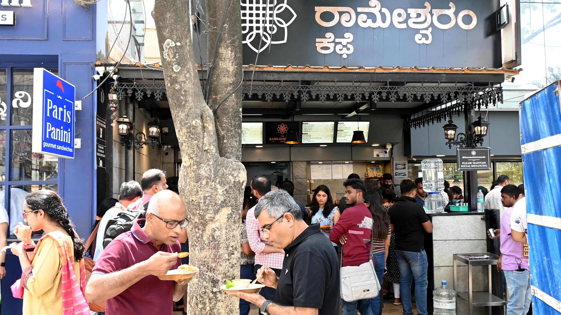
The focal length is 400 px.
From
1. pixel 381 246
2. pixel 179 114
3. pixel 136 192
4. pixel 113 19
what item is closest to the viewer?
pixel 179 114

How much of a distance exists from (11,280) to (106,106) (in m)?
2.88

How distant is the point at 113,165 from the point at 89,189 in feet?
2.72

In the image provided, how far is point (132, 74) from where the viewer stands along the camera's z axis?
6312mm

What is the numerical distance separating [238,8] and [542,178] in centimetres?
247

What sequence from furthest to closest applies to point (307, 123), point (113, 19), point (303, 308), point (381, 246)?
point (307, 123) → point (113, 19) → point (381, 246) → point (303, 308)

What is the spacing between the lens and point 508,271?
530 centimetres

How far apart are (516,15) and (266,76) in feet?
15.0

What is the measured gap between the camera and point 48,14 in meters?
6.06

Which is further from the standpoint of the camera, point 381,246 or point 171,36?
point 381,246

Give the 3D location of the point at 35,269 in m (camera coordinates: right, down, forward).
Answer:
(-1.73, 0.79, 2.85)

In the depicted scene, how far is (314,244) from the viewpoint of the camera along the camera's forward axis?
2348mm

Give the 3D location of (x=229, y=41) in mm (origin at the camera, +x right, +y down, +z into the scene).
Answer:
(-372, -843, 2934)

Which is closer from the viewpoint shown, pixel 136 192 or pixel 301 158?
pixel 136 192

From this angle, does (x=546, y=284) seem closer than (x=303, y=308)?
No

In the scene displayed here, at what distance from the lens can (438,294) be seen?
6277mm

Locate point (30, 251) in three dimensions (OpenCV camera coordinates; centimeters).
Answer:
(-188, 71, 304)

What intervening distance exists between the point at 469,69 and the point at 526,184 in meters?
4.11

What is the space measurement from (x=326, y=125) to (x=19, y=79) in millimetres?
6729

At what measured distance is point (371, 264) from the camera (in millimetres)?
4984

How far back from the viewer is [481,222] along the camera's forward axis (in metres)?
6.63

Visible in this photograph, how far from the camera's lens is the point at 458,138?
10.8 metres

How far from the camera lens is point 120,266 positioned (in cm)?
233
